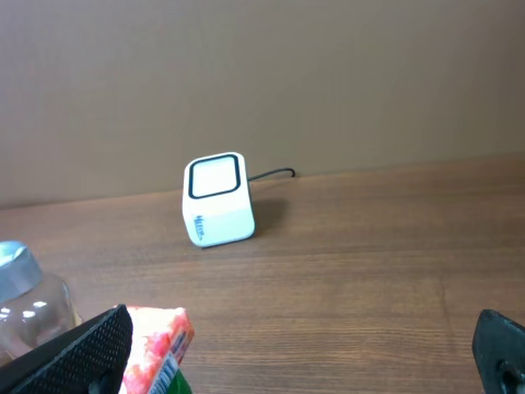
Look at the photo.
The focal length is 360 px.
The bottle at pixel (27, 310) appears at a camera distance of 20.7 centimetres.
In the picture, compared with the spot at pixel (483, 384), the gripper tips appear higher.
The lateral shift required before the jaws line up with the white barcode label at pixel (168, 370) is 7.3 centimetres to the left.
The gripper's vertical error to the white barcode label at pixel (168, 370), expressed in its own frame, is 9.6 centimetres down.
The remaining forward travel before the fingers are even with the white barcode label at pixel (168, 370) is 6.3 centimetres.
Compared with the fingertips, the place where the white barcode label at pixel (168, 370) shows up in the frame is lower.
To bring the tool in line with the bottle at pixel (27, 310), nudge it left.
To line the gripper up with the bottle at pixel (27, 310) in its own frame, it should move 16.3 centimetres to the left and 7.6 centimetres down.
